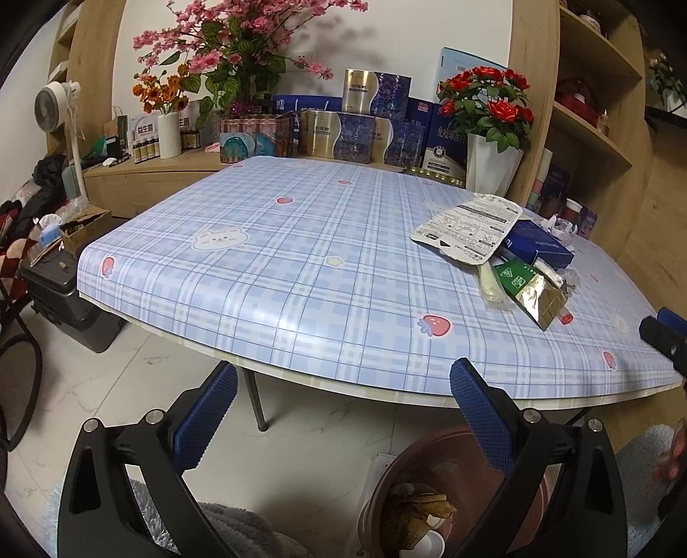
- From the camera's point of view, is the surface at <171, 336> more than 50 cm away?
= no
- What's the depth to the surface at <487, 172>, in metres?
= 0.604
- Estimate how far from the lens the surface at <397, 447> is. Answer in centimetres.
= 55.9
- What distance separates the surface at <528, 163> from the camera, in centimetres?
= 55.2
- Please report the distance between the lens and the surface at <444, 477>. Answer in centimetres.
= 35.1
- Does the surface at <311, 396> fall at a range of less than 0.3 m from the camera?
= no
